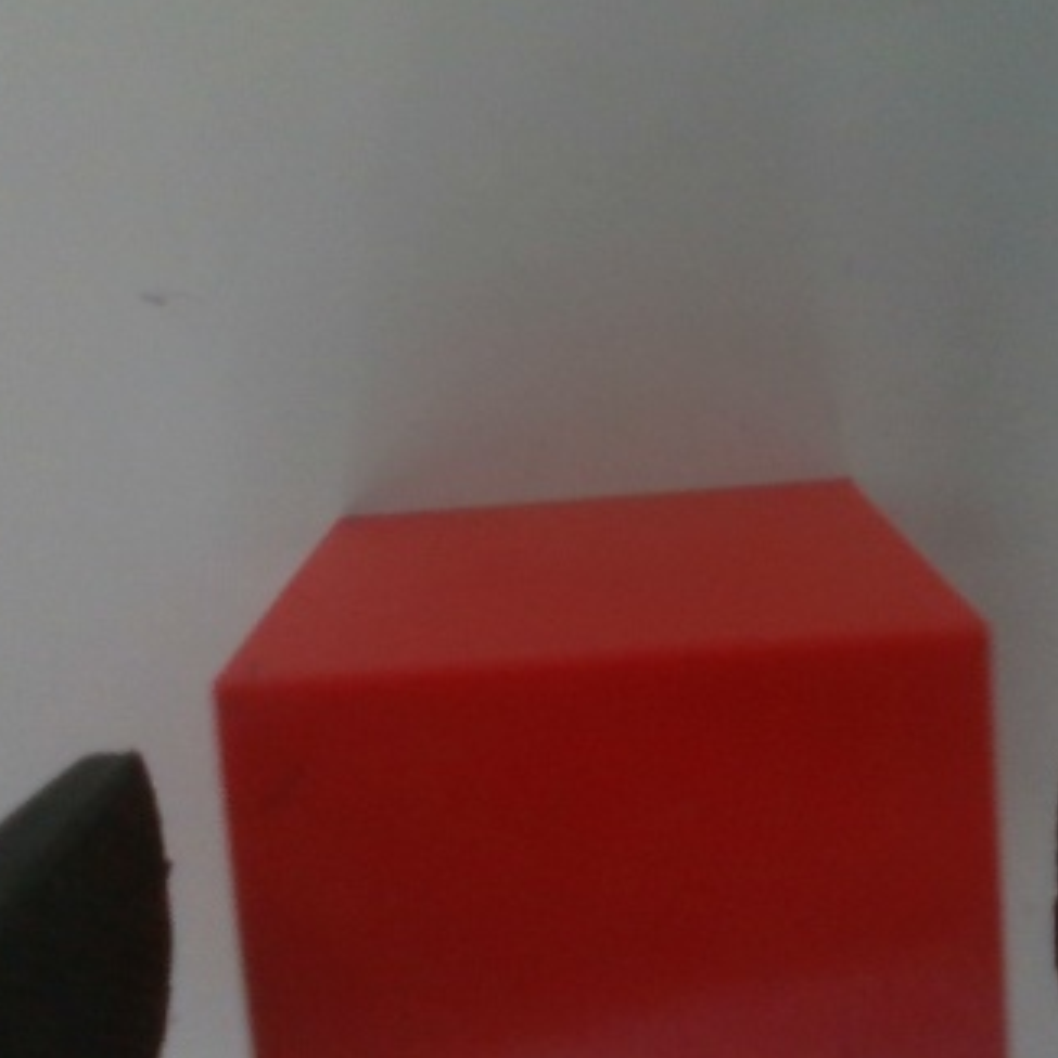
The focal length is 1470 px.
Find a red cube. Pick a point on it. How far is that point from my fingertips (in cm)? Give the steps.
Where the fingertips would meet: at (624, 860), depth ≈ 11.9 cm
Red cube: at (610, 769), depth ≈ 9.6 cm
Forward = object depth - fingertip depth = 9.6 - 11.9 = -2.3 cm
Right of the fingertips ≈ -0.2 cm
Down from the fingertips ≈ -1.2 cm
Straight-line distance = √(forward² + right² + down²) = √((-2.3)² + (-0.2)² + (-1.2)²) = 2.6 cm
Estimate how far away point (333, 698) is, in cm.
9.4
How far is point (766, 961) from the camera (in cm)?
9.8
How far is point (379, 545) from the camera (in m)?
0.136
